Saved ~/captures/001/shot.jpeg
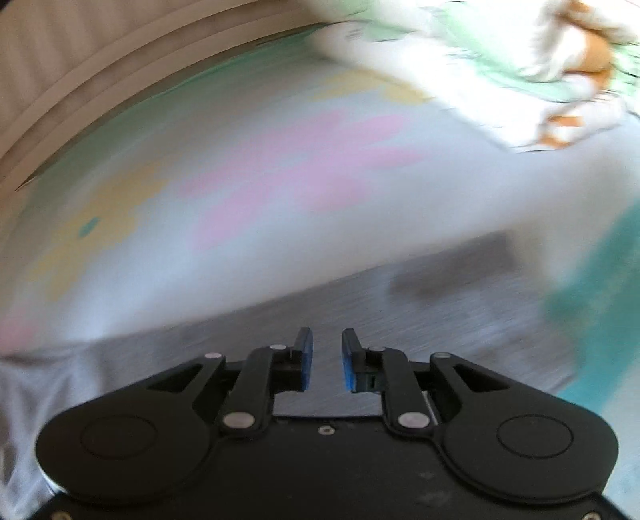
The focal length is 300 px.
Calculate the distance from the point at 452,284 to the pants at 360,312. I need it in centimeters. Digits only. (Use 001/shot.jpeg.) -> 7.8
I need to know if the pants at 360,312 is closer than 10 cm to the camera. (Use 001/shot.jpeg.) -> no
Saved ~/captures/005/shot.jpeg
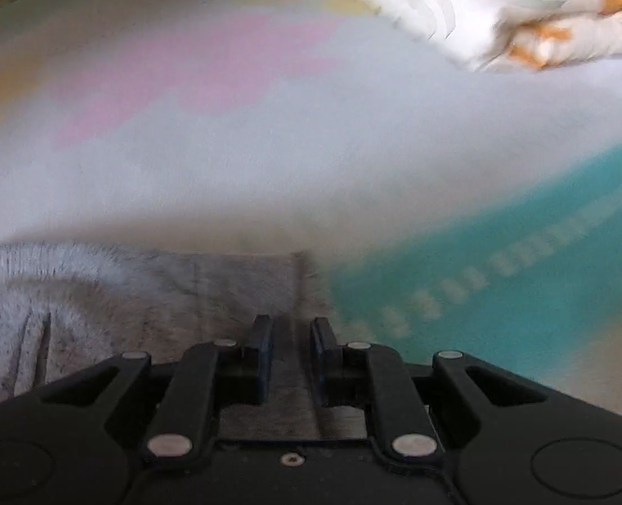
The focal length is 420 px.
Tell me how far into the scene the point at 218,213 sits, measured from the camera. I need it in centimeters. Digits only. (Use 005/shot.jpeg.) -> 27.2
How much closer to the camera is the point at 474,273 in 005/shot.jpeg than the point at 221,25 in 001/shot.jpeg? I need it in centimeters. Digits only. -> 48.2
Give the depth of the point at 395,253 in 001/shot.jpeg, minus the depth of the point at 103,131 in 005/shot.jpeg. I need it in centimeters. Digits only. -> -9.0
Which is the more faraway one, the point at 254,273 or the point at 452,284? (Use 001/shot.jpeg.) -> point at 254,273
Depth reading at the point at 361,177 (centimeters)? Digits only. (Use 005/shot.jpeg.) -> 28.6
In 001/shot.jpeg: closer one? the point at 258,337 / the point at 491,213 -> point at 258,337
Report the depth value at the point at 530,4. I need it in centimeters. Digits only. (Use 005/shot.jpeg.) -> 32.7
